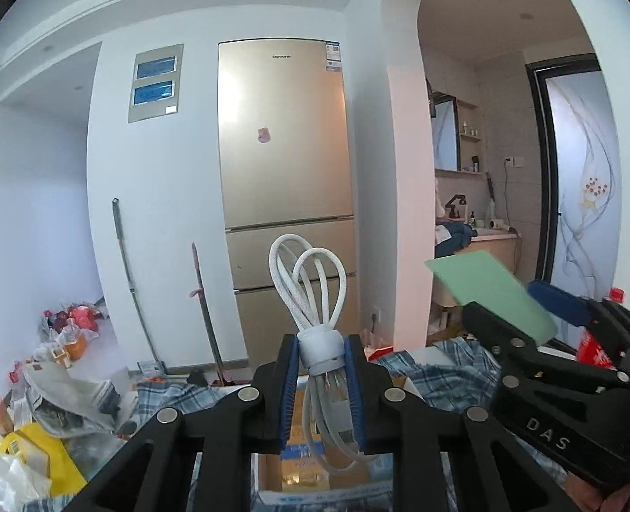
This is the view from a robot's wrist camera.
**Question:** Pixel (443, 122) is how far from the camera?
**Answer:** about 1756 mm

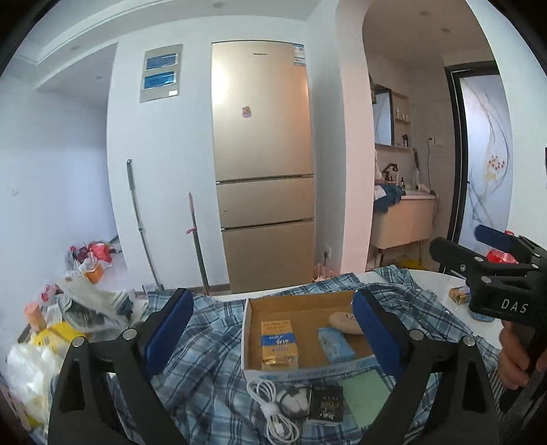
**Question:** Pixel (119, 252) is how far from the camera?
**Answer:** about 2540 mm

